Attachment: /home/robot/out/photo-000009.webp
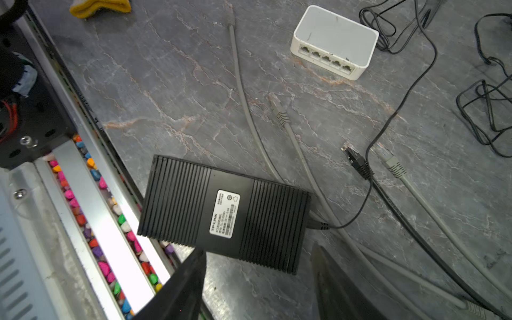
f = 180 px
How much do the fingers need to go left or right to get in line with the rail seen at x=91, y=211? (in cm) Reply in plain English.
The left/right displacement of the rail seen at x=91, y=211 relative to the tool tip is 17.0cm to the left.
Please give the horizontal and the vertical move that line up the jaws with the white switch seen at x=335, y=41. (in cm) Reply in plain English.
The horizontal and vertical correction to target the white switch seen at x=335, y=41 is 10.4cm to the right and 10.4cm up.
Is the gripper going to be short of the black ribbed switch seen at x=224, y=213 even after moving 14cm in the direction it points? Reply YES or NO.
NO
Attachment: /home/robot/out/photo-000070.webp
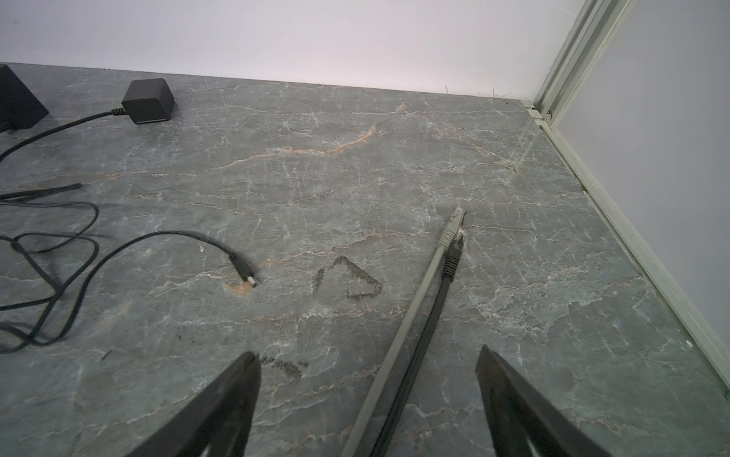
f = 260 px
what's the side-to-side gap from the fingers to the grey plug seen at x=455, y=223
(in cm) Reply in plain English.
The left/right gap between the gripper fingers and the grey plug seen at x=455, y=223 measures 7.2cm to the right.
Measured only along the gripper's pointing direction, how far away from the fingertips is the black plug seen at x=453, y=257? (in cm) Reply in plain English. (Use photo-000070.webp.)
The remaining forward travel before the fingers are even with the black plug seen at x=453, y=257 is 9.6cm.
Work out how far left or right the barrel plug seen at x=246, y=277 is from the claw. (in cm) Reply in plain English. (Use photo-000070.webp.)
For the fingers to line up with the barrel plug seen at x=246, y=277, the hand should shift 8.4cm to the left.
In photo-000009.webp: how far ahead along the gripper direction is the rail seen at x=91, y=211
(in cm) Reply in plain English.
The forward distance from the fingertips along the tool axis to the rail seen at x=91, y=211 is 8.1cm.
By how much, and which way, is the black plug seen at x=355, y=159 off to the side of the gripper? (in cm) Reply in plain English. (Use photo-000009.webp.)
The side-to-side move that centers the gripper on the black plug seen at x=355, y=159 is 11.1cm to the right.
